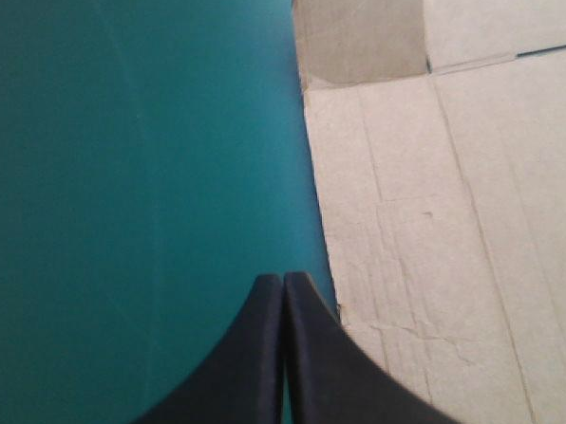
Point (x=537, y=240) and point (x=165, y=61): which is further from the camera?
point (x=165, y=61)
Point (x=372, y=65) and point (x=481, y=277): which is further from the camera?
point (x=372, y=65)
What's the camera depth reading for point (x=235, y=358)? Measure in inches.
3.2
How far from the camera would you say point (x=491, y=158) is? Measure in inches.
12.5
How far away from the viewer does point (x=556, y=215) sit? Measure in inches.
11.8
